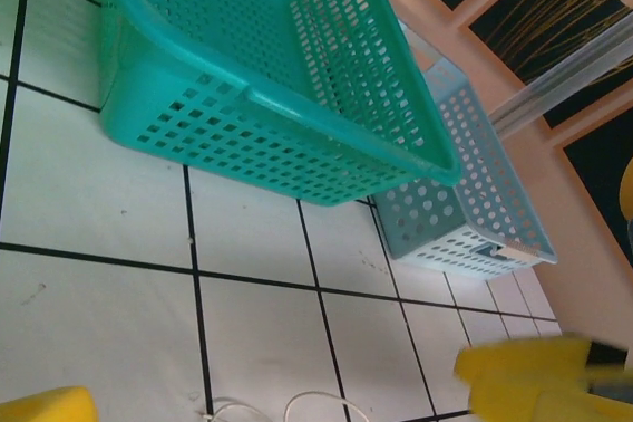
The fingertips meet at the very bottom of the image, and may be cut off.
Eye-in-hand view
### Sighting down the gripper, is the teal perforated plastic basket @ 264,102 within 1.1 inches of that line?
Nope

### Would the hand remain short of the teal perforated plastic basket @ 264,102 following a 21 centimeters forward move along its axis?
Nope

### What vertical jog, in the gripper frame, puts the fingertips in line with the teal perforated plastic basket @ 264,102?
1.7 inches up

